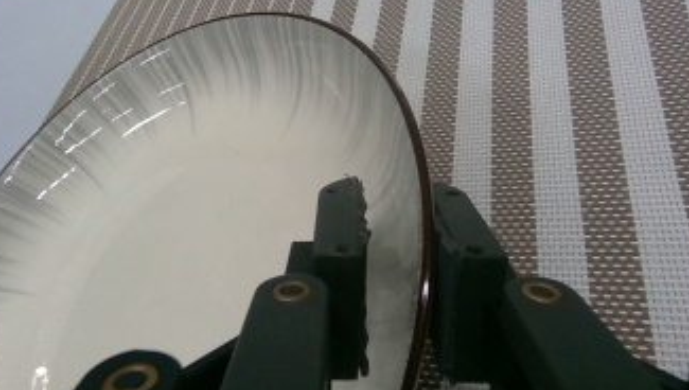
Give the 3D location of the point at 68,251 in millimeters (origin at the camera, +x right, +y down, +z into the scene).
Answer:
(-105, 21, 176)

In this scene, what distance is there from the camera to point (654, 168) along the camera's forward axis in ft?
0.39

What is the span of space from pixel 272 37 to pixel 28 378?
136 millimetres

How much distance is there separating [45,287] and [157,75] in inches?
3.49

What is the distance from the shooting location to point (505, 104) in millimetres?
144

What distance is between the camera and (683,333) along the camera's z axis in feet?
0.32

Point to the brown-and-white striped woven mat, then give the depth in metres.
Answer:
(581, 98), 0.135 metres

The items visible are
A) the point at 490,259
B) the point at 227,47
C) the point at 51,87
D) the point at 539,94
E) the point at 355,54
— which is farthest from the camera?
the point at 51,87

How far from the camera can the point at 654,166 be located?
0.386ft

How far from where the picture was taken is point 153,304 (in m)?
0.15

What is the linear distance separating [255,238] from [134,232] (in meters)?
0.06

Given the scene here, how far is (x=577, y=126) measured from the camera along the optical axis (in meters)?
0.13

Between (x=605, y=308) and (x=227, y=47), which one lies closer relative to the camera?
(x=605, y=308)

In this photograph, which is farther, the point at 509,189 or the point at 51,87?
the point at 51,87

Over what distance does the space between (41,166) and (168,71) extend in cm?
6.2

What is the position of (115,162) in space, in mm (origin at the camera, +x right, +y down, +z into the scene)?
(-91, -13, 182)

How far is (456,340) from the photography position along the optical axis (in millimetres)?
73

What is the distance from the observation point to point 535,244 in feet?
0.39
